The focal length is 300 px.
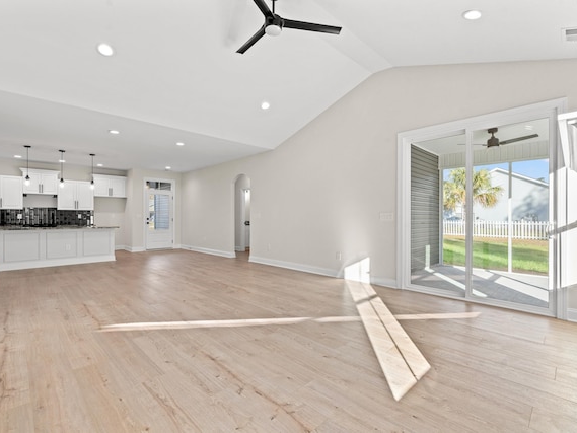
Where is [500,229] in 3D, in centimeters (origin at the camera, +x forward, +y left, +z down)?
(380, -269, 17)

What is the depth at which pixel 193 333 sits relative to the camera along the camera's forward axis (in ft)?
9.45

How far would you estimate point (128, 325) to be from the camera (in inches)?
121

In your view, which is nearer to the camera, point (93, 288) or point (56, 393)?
point (56, 393)

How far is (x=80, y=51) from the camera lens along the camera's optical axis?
341 centimetres

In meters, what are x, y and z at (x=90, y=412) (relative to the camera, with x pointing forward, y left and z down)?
(1.70, 1.14, 1.13)

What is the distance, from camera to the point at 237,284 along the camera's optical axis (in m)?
4.94

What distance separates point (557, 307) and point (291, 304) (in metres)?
2.95

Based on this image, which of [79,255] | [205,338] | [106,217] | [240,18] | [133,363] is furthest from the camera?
[106,217]

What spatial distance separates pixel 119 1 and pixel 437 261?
500 cm

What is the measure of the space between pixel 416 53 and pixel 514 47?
1076mm

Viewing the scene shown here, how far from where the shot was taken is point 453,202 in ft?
13.8

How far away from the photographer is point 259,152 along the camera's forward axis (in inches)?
281

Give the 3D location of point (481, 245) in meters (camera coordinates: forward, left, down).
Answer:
(3.94, -2.54, 0.39)

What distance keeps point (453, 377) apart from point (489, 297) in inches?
87.4

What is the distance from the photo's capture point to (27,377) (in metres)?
2.07

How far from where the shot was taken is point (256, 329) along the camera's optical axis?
299 centimetres

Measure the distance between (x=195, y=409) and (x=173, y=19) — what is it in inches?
148

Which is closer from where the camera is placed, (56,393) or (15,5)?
(56,393)

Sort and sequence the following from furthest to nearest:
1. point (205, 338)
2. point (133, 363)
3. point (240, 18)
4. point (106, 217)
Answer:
point (106, 217), point (240, 18), point (205, 338), point (133, 363)

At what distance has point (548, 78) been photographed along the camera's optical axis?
10.9ft

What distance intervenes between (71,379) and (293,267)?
4.55 meters

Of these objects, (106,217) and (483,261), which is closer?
(483,261)
